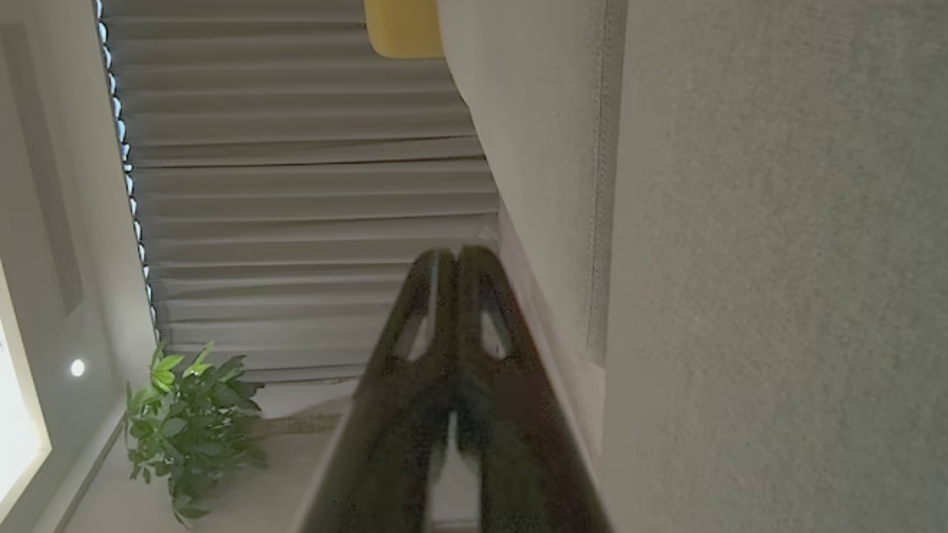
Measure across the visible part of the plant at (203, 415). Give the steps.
Real span ≈ 70.1 cm
Endpoints: (130, 476), (245, 381)
Apparent span = √((245 - 130)² + (476 - 381)²) = 149 px
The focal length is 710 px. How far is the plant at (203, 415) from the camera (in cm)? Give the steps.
Distance from the camera = focal length · real span / apparent span = 710 · 70.1 / 149 = 334.0 cm
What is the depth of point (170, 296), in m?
4.081
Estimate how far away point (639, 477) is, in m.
0.346
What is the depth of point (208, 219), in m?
3.938
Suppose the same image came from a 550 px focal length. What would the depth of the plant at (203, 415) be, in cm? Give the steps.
Distance from the camera = focal length · real span / apparent span = 550 · 70.1 / 149 = 258.8 cm
